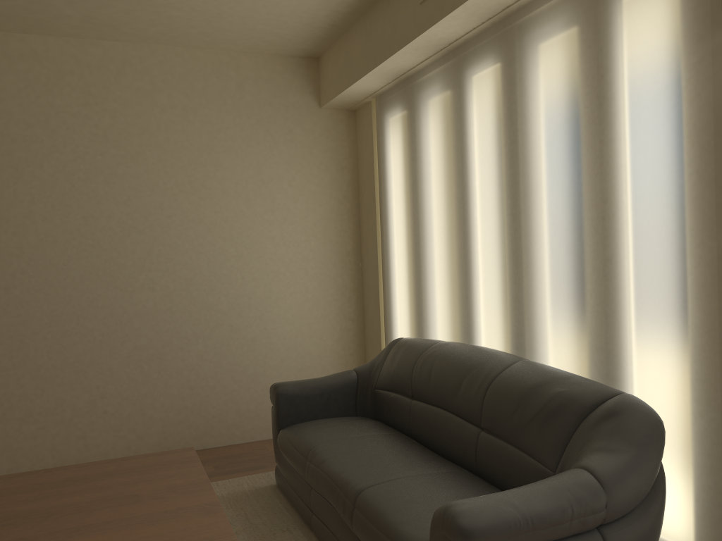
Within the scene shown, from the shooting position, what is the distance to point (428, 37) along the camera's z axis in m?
3.46

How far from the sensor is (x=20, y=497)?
255 cm

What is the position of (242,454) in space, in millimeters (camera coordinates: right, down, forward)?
(-859, 1336, 4547)

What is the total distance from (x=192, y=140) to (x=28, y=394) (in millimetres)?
2109

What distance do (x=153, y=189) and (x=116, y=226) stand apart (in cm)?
37

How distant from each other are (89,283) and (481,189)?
110 inches

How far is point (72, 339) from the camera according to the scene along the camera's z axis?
172 inches

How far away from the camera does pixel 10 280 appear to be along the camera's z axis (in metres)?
4.21

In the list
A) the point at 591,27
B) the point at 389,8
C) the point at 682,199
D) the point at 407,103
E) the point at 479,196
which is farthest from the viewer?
the point at 407,103

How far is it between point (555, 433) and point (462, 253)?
1.48 m

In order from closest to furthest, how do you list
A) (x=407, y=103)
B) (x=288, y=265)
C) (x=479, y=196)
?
(x=479, y=196)
(x=407, y=103)
(x=288, y=265)

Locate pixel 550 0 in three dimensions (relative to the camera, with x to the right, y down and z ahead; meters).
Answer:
(0.86, -1.23, 2.85)

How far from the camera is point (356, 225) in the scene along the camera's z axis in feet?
16.9

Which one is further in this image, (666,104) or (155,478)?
(155,478)

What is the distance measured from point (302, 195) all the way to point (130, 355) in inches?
69.3

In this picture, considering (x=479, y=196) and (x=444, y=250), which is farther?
(x=444, y=250)

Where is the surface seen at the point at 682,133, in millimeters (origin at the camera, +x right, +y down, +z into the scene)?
(1150, -490, 2233)

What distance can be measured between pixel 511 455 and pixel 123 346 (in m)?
3.03

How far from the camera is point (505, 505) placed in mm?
1901

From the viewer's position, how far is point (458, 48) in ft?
11.8

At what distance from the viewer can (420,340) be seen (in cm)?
365

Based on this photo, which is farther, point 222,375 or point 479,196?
point 222,375

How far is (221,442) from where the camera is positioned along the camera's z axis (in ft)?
15.6
